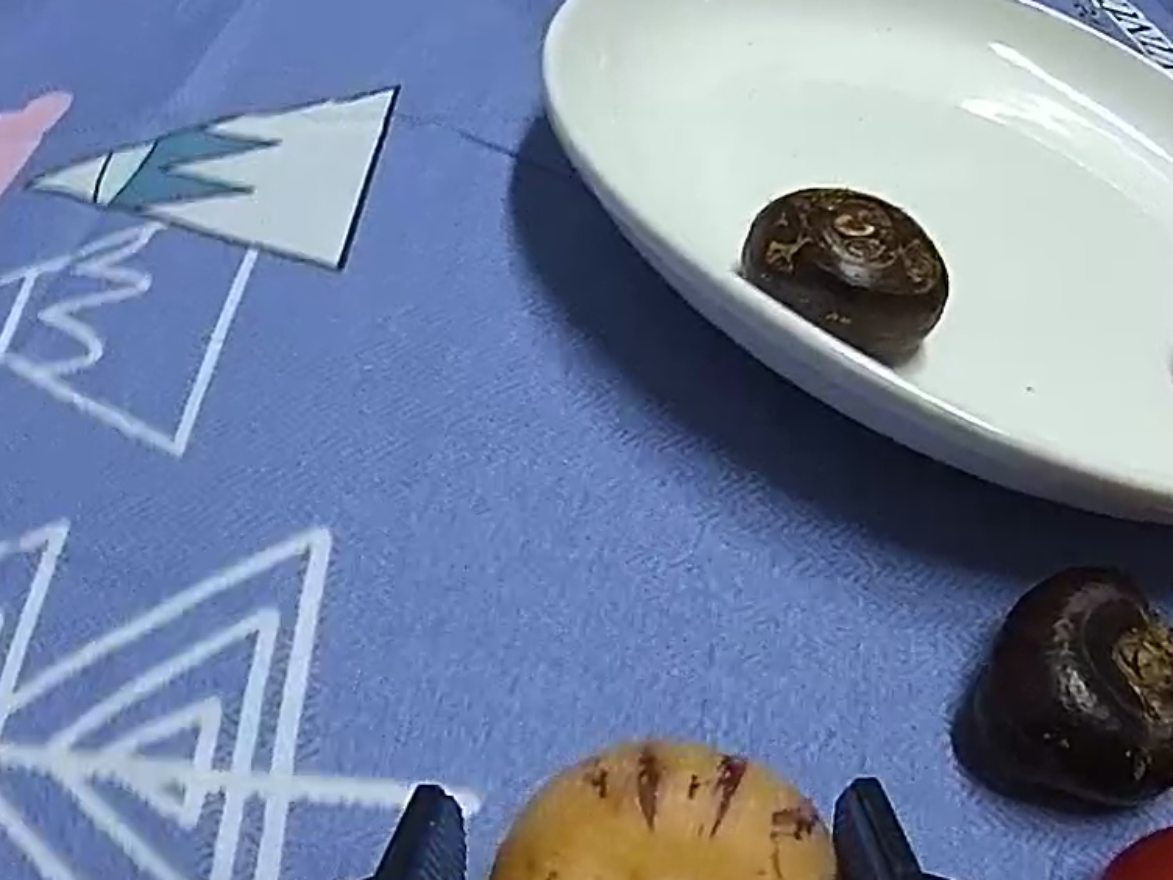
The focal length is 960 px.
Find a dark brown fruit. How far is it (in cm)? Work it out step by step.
Position in the image: (847, 261)
Edges: (764, 208), (939, 318)
Size in pixels = √((939 - 764)² + (318 - 208)²) = 207 px
Actual size ≈ 4.3 cm
Depth = focal length × actual size / size in pixels = 960 × 4.3 / 207 = 19.9 cm
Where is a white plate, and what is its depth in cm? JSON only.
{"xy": [1091, 205], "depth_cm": 26.4}
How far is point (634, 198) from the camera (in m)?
0.17
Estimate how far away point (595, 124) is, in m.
0.20
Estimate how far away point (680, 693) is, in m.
0.15
